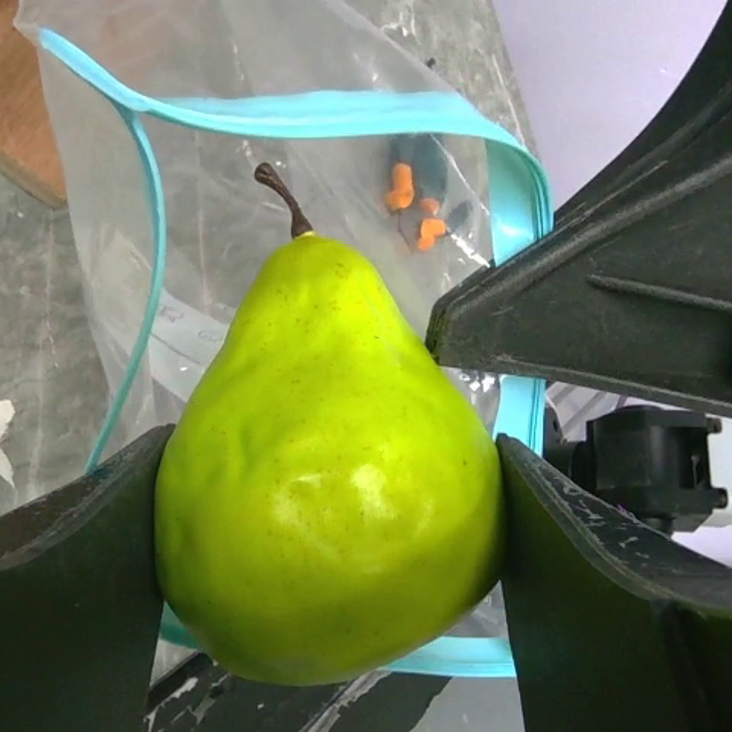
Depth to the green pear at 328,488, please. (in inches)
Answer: 4
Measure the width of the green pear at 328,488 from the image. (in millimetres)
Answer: 59
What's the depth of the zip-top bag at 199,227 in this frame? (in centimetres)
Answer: 34
